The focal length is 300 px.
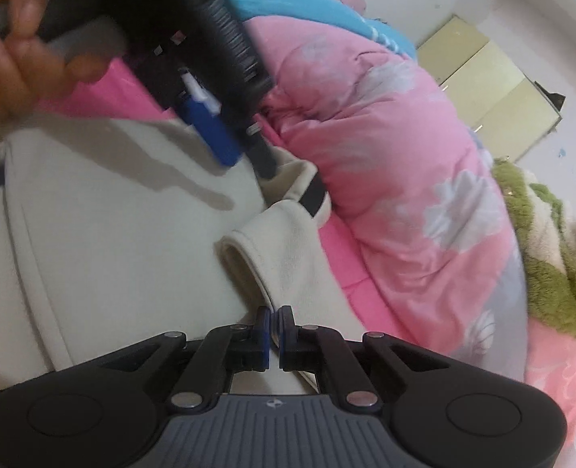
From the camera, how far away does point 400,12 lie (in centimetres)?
136.6

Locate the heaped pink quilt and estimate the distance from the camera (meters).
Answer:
(390, 159), 0.299 meters

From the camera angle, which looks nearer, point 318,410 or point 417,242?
point 318,410

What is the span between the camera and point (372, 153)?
305mm

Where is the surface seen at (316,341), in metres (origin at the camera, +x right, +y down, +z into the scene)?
(0.009, 0.034, 0.091)

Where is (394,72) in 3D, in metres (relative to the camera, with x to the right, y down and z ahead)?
(0.139, -0.208, 0.332)

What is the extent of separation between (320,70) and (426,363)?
0.360 m

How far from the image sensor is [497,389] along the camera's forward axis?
0.165 feet

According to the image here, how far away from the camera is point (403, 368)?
0.215 feet

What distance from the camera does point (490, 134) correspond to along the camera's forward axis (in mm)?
1555

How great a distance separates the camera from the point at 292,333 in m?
0.101

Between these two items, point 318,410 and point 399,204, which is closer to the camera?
point 318,410

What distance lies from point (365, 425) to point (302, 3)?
0.527 meters

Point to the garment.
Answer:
(116, 227)

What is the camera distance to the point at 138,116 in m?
0.202

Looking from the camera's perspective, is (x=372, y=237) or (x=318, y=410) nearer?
(x=318, y=410)

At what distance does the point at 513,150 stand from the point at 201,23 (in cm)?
210.7

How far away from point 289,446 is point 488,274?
0.309 meters

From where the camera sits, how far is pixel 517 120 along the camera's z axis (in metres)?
1.436
